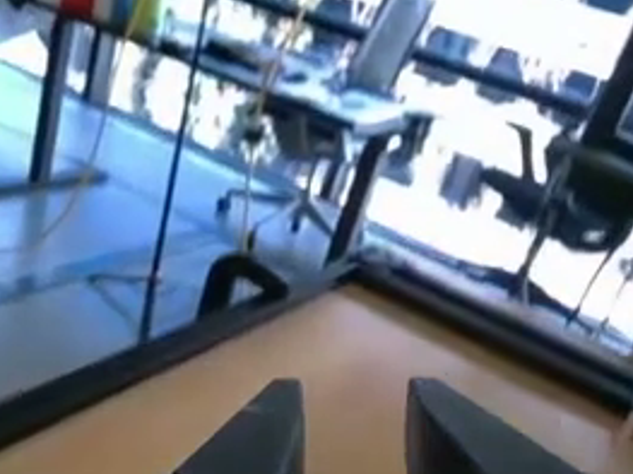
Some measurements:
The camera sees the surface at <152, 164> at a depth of 3.8 m.
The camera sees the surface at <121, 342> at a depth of 2.3 m.
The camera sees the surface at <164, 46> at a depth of 2.4 m.
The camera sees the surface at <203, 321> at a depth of 0.6 m.
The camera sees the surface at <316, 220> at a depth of 3.5 m.
